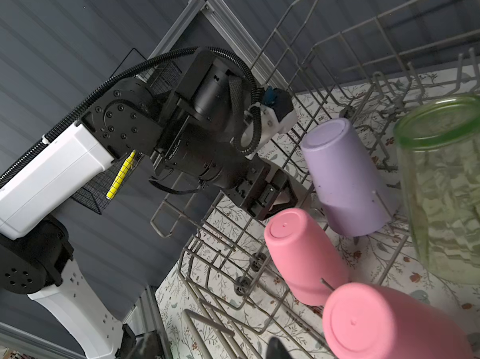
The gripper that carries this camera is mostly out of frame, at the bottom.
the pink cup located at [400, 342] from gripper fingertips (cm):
16.0
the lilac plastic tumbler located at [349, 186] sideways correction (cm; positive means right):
+15.9
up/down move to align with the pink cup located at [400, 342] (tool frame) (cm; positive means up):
-7.5
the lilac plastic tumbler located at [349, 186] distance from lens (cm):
31.3
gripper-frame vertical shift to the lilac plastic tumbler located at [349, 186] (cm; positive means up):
-3.9
